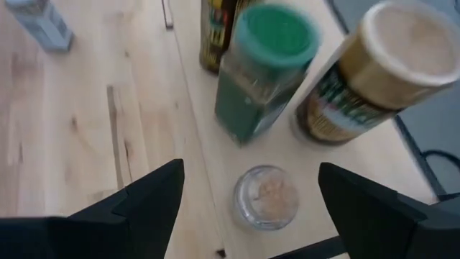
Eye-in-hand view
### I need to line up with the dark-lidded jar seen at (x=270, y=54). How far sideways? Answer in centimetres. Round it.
1cm to the right, more or less.

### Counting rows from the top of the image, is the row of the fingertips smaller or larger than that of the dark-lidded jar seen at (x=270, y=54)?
The row number is larger for the fingertips.

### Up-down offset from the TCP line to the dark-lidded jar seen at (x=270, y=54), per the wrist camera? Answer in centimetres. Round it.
It's 5cm up.

